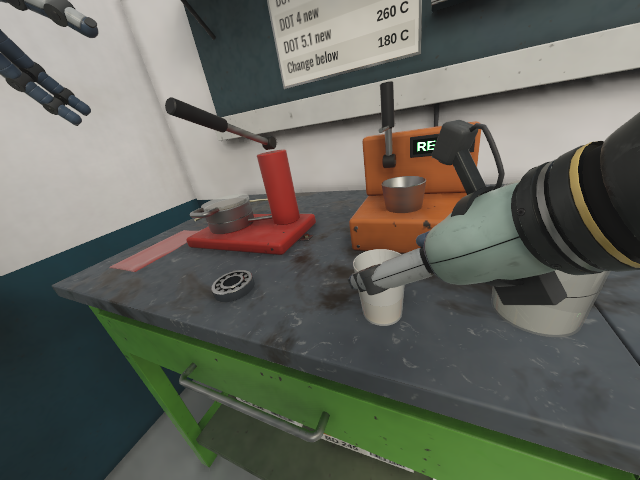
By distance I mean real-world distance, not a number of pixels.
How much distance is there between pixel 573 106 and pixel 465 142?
73.0 cm

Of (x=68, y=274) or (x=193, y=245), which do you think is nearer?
(x=193, y=245)

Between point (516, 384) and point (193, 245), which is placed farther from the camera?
point (193, 245)

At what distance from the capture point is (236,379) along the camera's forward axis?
0.433 metres

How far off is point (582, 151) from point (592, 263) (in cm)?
5.1

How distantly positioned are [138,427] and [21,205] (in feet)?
3.254

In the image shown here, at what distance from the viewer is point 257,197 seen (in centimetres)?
104.9

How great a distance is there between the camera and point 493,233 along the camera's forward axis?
0.132m

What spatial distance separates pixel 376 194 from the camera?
0.571 m

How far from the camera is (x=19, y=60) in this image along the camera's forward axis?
0.995 ft

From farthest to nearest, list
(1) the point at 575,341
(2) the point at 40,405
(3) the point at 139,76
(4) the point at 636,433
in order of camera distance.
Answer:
(3) the point at 139,76
(2) the point at 40,405
(1) the point at 575,341
(4) the point at 636,433

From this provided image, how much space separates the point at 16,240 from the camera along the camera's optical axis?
745 millimetres

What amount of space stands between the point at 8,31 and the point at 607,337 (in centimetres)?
146.3

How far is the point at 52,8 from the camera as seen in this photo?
0.785 ft

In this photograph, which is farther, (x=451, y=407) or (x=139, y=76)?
(x=139, y=76)

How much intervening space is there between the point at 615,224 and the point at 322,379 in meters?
0.338

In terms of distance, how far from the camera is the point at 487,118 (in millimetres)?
678

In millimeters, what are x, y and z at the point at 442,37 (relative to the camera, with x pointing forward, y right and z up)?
(629, 312, 516)

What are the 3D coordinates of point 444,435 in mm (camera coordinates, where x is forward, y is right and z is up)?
(276, 139, -219)

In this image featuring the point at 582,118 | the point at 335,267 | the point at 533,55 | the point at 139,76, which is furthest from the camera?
the point at 139,76

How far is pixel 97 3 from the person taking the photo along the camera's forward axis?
2.929ft

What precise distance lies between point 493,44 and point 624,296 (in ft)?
2.043

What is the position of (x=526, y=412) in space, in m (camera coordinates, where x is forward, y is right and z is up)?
(0.208, 0.174, -0.145)
